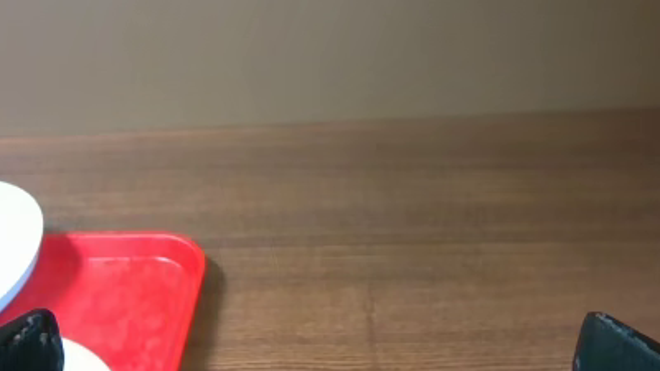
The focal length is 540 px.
As far as I can tell, point 203,109 is 60.5 cm from the camera.
Point 485,205 and point 433,195 are 4.6 cm apart.
distance from point 489,261 to point 386,347 is roughly 11.5 cm
Of point 657,333 and point 433,195, nearest the camera position is point 657,333.
Point 657,333 and point 203,109 sit about 47.0 cm from each other.
In the comparison between point 492,152 and point 489,261, the closer to the camera is point 489,261.
The estimated depth of point 485,205 from the camera is 46.6 cm.
